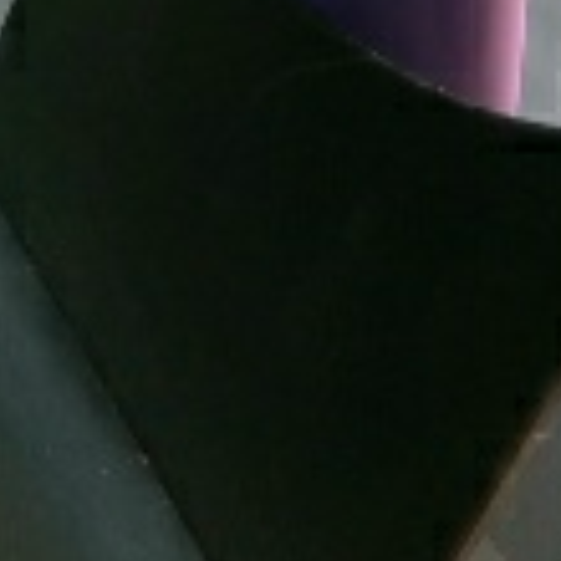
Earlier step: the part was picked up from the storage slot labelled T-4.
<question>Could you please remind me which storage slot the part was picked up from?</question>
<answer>The part was picked up from slot T-4.</answer>
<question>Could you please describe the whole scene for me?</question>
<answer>A very dark, nearly black shape with a curved upper edge fills most of the view. Behind it at the top right is part of a smooth purple and pink object, and greyish surfaces show at the lower left and lower right. The picture is rather blurry, so it is hard to say exactly what the objects are.</answer>
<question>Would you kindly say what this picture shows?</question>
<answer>It is a blurry close-up of a large dark shape, with part of a purple and pink object at the top and grey areas around the edges.</answer>
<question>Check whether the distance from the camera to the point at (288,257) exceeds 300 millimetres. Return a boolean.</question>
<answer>false</answer>
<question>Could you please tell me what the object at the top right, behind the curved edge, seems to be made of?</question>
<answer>Possibly smooth plastic</answer>
